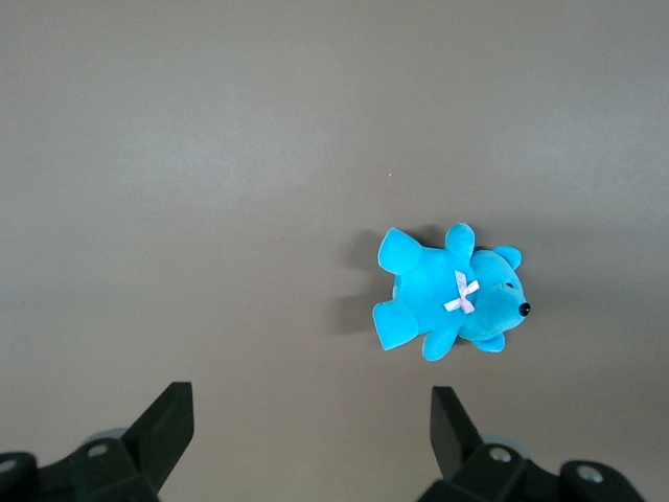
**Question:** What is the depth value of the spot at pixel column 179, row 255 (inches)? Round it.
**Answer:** about 22 inches

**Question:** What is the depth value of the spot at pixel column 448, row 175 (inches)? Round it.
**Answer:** about 21 inches

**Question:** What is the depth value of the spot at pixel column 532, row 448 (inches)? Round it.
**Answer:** about 24 inches

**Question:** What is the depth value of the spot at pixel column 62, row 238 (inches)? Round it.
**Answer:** about 22 inches

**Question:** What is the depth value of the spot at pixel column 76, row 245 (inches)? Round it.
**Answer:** about 22 inches

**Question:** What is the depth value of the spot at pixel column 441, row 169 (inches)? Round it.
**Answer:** about 21 inches

